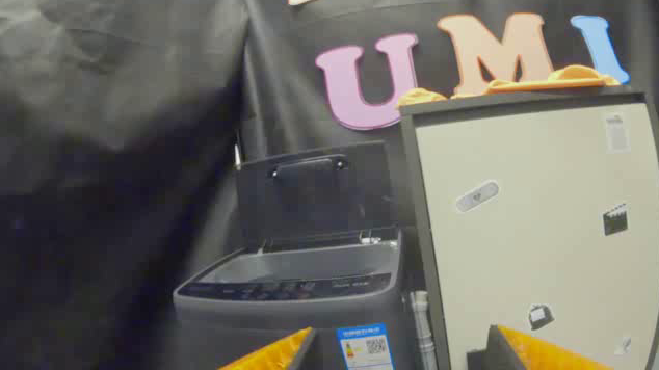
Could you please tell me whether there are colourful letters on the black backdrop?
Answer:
Yes, there are colourful letters on the black backdrop.
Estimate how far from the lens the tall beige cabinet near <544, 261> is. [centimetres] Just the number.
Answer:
34.2
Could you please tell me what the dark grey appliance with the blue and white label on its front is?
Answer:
A top-loading washing machine
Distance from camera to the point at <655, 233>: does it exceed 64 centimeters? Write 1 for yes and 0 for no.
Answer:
0
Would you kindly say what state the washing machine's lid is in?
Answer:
Open
